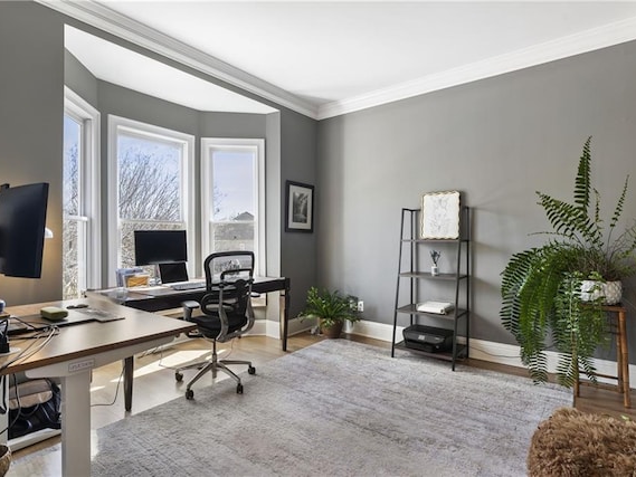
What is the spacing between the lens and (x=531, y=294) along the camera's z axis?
98.0 inches

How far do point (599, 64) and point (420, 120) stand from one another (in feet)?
4.74

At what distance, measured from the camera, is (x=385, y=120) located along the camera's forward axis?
4.05 m

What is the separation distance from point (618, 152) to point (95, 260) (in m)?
4.38

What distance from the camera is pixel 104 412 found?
233cm

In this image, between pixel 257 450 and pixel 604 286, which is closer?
pixel 257 450

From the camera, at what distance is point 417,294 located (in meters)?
3.84

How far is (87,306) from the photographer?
204 cm

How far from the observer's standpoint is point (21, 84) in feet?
7.28

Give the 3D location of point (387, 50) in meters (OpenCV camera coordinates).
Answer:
(0.58, -1.58, 3.14)

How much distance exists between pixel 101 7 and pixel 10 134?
107 cm

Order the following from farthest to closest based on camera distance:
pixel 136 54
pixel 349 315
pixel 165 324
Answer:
pixel 349 315 > pixel 136 54 > pixel 165 324

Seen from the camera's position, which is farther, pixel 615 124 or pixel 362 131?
pixel 362 131

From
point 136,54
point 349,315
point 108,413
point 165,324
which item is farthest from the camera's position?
point 349,315

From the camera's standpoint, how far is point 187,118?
4074 millimetres

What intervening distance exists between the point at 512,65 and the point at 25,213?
12.0 ft

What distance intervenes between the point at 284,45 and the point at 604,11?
7.60 feet

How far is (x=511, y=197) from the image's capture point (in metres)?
3.31

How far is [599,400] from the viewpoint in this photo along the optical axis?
2.46m

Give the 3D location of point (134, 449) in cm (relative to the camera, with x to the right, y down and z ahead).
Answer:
(-97, 112, 194)

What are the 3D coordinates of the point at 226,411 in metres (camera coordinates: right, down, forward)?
(-0.59, 1.11, 2.36)

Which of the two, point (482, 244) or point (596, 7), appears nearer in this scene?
point (596, 7)

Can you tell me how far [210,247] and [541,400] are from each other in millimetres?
3351
